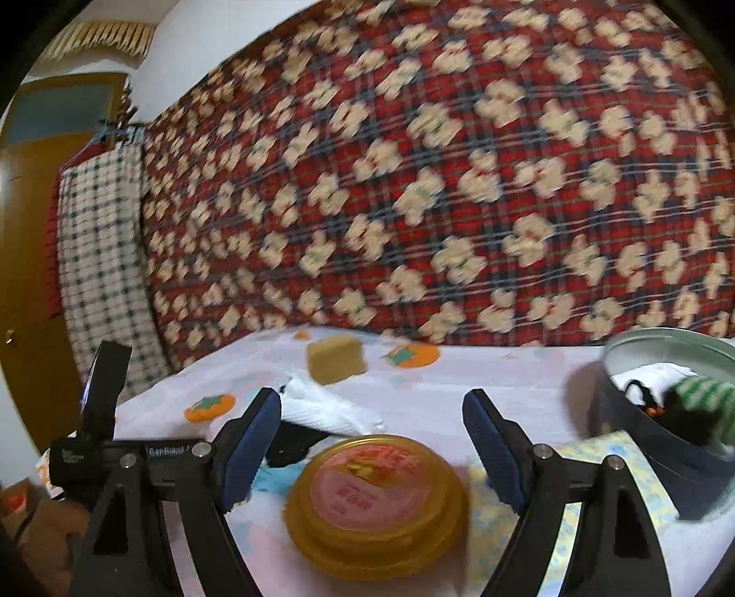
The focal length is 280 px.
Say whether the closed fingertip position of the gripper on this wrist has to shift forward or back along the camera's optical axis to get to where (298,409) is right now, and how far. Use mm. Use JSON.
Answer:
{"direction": "forward", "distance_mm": 114}

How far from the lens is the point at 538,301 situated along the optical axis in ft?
1.238

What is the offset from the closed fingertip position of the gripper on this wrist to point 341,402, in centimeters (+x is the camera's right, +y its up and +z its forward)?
(-2.7, -4.0, 11.5)

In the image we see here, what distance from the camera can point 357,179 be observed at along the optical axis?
1.357ft

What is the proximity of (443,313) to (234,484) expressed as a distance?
0.410 meters

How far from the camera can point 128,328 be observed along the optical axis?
28.71 inches

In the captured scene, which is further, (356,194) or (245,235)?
(245,235)

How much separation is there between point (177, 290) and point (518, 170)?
0.965 meters

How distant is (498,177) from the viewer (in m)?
0.333

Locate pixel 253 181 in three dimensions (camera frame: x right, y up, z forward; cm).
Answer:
(-24.0, 27.8, 49.7)

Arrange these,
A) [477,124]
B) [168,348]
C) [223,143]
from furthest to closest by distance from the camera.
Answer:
1. [168,348]
2. [223,143]
3. [477,124]

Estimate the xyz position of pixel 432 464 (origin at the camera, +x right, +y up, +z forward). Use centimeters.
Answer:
(4.0, -9.5, 16.1)

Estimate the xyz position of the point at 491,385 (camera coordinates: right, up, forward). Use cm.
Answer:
(15.5, -8.9, 33.1)

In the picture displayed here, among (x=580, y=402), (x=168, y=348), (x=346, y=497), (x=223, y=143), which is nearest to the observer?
(x=346, y=497)

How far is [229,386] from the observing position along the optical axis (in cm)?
42.3

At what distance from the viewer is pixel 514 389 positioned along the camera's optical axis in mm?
311

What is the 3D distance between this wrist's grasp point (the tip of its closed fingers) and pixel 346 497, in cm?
7.4

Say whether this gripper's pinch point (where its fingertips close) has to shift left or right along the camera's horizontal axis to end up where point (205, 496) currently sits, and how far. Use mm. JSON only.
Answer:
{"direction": "left", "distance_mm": 45}

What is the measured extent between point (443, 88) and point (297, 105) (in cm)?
28.2

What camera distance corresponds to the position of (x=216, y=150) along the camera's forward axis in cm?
52.8

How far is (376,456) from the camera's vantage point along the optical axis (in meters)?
0.176

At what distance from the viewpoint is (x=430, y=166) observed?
1.196 ft

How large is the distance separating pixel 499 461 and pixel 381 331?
1.411 ft

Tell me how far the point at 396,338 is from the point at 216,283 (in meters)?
0.547

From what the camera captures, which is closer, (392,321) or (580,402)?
(580,402)

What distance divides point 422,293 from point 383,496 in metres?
0.341

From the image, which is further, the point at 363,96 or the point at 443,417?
the point at 363,96
